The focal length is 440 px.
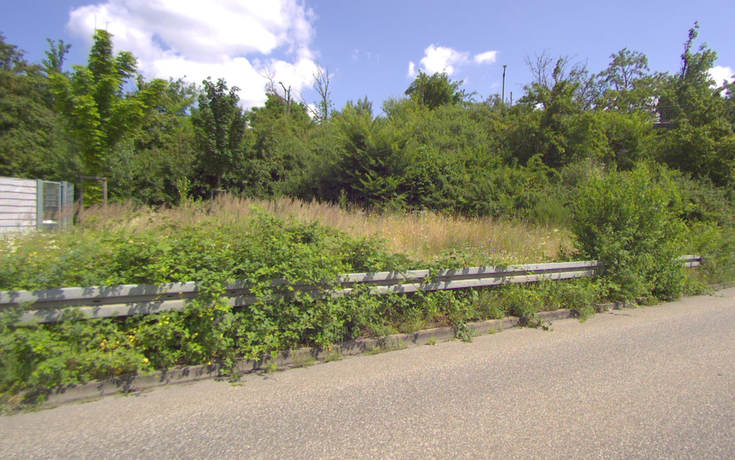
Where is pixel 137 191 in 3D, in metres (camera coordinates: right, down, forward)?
(-11.95, -1.92, 22.80)

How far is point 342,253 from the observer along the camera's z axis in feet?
21.9

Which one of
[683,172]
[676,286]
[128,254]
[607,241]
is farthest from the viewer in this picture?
[683,172]

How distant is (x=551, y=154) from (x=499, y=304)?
18195mm

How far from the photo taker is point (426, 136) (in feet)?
83.3

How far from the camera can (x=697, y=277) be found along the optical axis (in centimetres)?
1155

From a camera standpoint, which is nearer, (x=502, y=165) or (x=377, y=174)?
(x=377, y=174)

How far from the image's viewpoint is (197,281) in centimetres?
473

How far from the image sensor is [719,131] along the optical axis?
74.1ft

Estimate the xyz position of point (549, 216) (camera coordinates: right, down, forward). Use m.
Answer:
(7.13, -0.51, 16.97)

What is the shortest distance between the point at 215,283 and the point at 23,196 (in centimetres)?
1323

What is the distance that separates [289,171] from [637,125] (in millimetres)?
19385

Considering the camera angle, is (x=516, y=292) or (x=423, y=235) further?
(x=423, y=235)

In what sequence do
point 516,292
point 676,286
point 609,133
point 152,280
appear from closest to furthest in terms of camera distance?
point 152,280
point 516,292
point 676,286
point 609,133

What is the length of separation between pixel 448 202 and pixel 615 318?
43.1 feet

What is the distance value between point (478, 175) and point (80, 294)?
1919 centimetres

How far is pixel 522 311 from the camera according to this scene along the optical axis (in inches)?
275

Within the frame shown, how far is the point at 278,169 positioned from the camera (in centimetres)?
2309

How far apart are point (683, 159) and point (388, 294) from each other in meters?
24.0

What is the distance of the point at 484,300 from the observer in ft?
23.0

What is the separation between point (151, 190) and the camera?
74.5 ft

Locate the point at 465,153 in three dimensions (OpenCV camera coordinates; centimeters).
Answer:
(516, -385, 2288)
